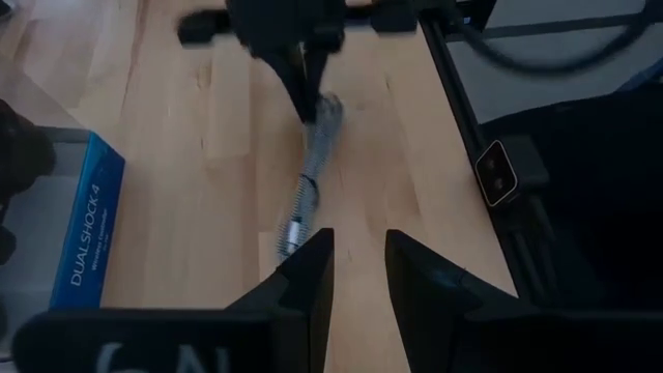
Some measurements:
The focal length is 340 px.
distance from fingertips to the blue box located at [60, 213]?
Approx. 24.6 centimeters.

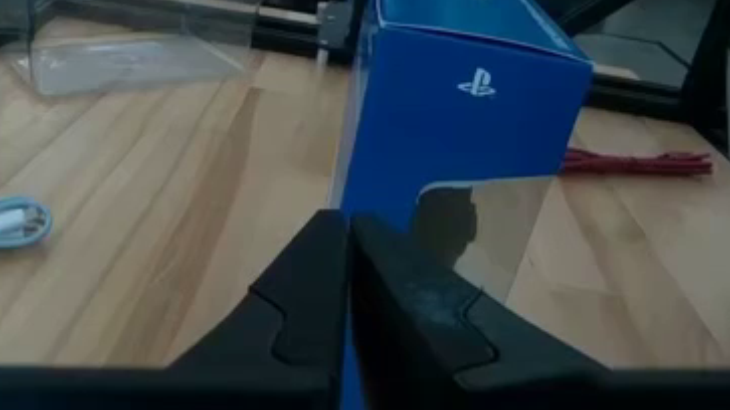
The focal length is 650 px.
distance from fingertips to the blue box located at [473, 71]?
Approx. 10.2 centimeters.

